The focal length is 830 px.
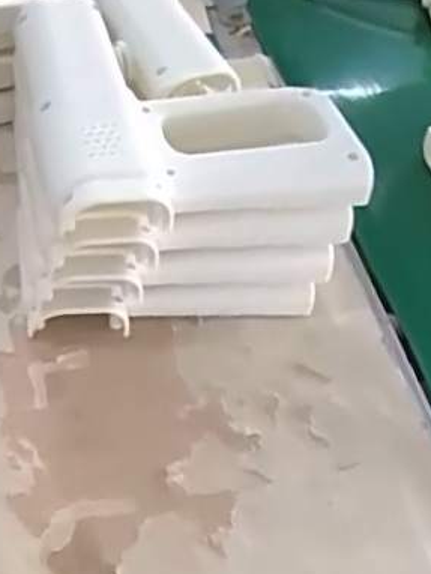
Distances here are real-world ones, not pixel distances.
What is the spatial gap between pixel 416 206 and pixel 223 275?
9.47 inches

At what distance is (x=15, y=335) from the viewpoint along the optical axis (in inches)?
20.01

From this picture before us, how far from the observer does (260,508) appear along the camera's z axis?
1.498ft

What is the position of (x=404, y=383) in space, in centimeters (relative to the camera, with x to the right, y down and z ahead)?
(11.3, 5.8, 51.6)

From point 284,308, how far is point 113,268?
0.121m

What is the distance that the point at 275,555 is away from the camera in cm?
43.8

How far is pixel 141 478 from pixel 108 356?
0.271 feet

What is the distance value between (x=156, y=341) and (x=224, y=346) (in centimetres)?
4.2

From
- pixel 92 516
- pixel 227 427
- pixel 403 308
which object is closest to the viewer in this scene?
pixel 92 516

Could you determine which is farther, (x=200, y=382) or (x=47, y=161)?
(x=200, y=382)

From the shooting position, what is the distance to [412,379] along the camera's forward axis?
52.1 cm

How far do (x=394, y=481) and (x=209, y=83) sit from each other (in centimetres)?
26.4

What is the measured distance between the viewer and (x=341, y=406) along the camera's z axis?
1.638 feet

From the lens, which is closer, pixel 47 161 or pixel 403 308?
pixel 47 161

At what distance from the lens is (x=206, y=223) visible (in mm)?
475

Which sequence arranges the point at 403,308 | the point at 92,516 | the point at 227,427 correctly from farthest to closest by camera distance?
the point at 403,308, the point at 227,427, the point at 92,516

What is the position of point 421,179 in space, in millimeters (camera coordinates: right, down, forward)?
(166, -87, 685)

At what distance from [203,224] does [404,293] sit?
27.3 centimetres

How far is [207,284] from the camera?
1.679ft

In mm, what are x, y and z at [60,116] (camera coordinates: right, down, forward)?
(-88, -97, 463)

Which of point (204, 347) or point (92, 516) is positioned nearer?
point (92, 516)

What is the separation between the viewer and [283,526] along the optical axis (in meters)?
0.449

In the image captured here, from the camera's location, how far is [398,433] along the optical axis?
49.1 centimetres
